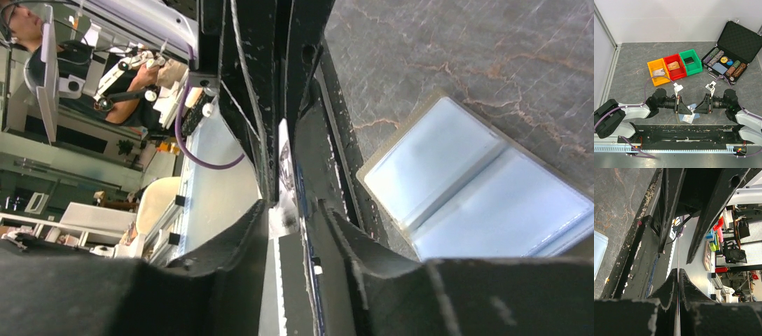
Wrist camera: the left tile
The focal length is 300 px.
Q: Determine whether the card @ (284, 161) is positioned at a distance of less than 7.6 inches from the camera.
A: Yep
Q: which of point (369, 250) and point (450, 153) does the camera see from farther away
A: Point (450, 153)
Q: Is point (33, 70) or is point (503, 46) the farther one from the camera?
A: Point (33, 70)
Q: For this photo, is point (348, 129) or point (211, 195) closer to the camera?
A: Point (348, 129)
